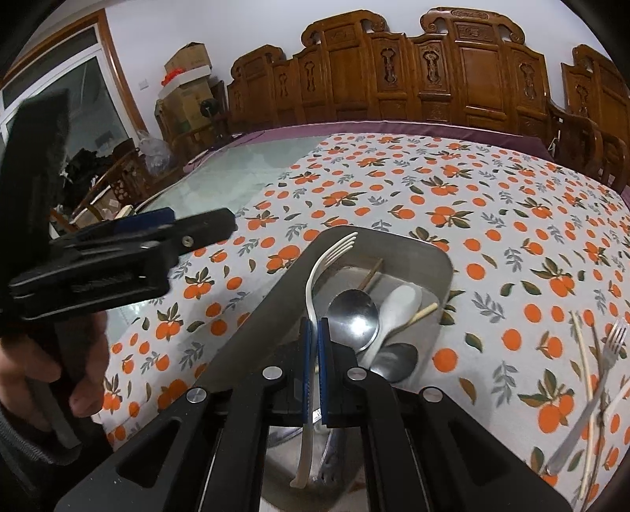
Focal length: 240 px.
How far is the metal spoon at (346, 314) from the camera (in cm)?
18.9
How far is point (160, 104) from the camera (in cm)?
133.3
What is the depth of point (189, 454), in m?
0.042
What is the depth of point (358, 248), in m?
0.231
